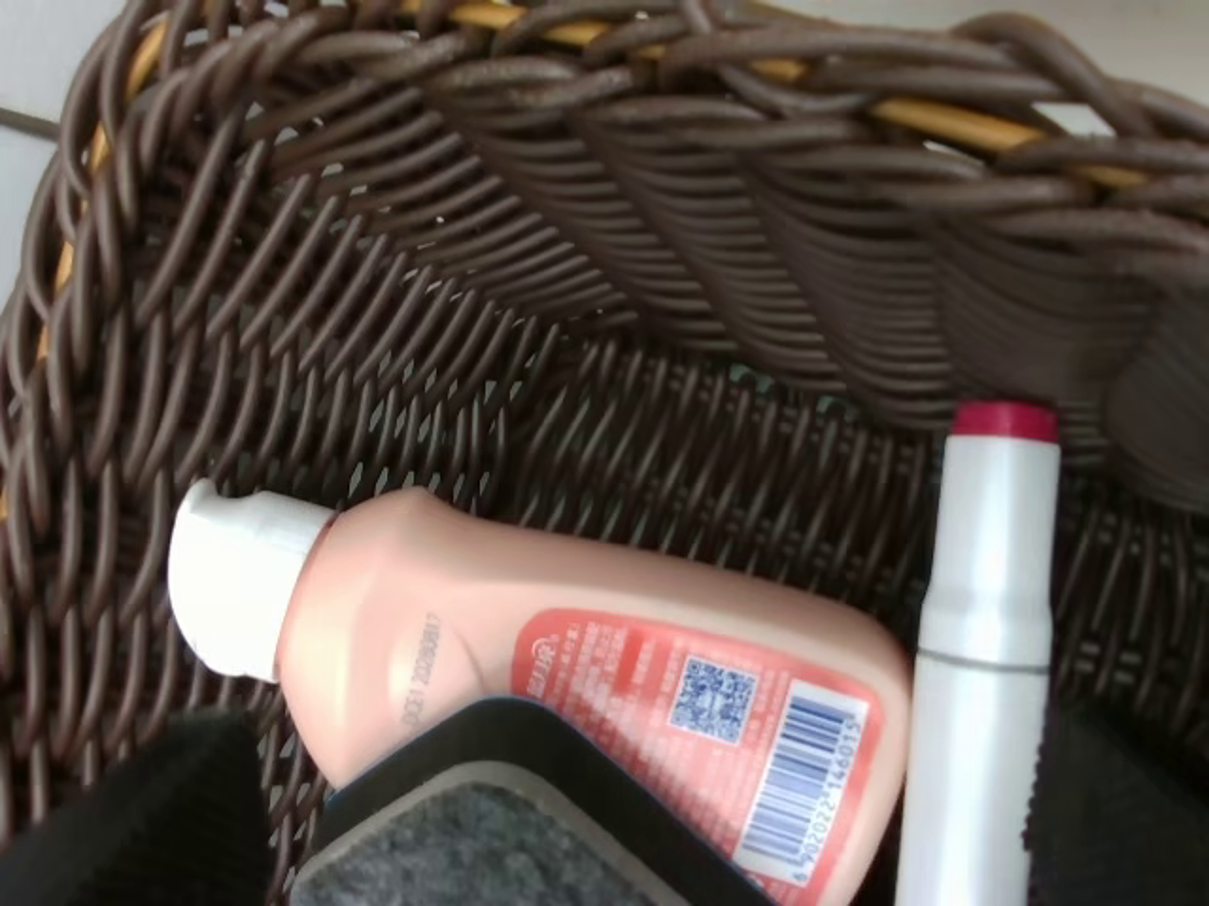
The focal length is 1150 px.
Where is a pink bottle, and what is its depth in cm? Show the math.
Location: (569, 682)
Endpoints: (169, 582), (903, 776)
Span in the image = sqrt((903 - 169)**2 + (776 - 582)**2) = 759 px
Physical span ~ 11.5 cm
Depth = focal length * physical span / span in the image = 1150 * 11.5 / 759 = 17.4 cm
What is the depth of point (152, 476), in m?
0.179
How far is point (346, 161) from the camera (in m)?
0.169
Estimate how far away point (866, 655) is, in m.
0.174
